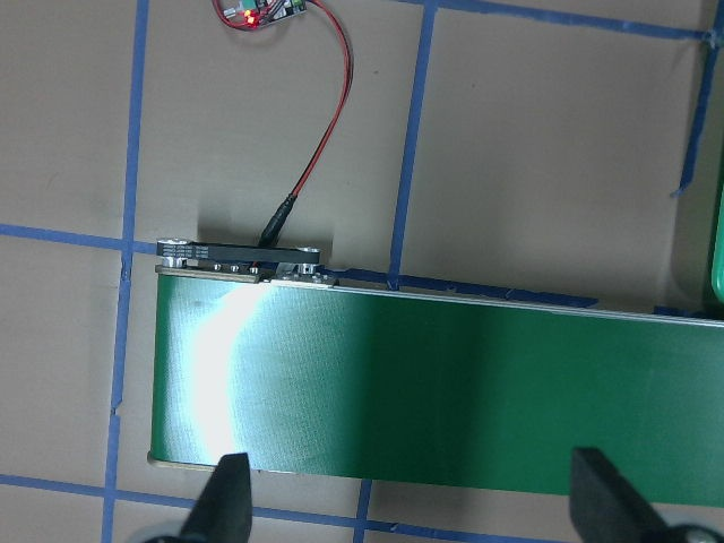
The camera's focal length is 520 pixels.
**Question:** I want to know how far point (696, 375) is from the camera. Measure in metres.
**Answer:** ~0.413m

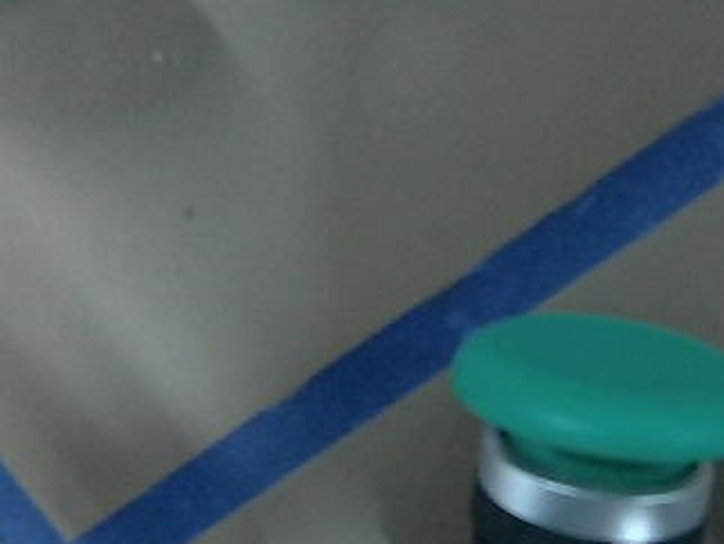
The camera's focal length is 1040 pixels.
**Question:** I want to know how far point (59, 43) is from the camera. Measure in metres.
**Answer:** ~0.148m

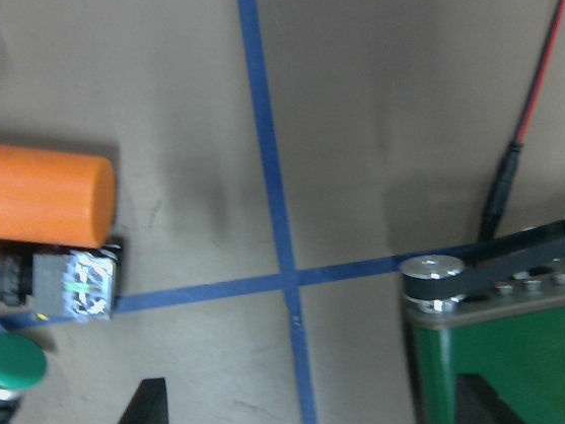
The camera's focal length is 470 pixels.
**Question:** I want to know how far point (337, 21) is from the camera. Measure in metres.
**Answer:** ~0.258m

